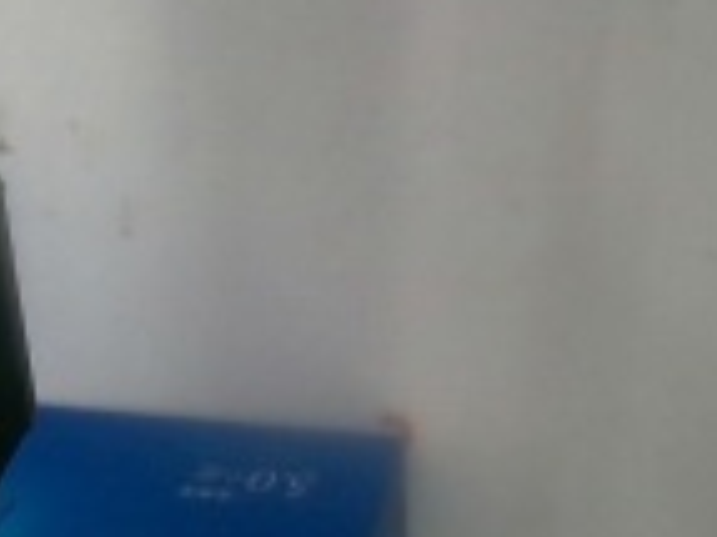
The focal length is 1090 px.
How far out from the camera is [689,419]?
0.294 m

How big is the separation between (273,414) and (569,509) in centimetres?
8.9

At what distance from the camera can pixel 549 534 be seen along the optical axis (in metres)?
0.317

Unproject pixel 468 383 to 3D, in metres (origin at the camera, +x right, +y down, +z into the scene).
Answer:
(0.031, 0.032, 0.304)

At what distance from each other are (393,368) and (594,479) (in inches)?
2.53

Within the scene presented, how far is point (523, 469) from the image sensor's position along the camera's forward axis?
31.1 cm

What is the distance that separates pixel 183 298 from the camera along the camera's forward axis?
0.312 meters

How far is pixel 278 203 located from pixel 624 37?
0.101 meters

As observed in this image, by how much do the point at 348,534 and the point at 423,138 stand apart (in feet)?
0.329

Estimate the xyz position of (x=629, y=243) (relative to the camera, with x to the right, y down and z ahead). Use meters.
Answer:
(0.071, -0.007, 0.279)

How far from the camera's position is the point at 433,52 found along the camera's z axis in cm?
27.0

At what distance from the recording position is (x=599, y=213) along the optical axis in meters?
0.277

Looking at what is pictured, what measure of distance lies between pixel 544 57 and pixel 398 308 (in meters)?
0.080

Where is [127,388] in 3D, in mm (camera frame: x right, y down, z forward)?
(-66, 34, 328)

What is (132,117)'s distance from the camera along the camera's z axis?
0.294 m

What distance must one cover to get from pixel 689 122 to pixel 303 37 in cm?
10.0

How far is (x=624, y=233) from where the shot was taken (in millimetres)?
278

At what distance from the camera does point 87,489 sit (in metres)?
0.296
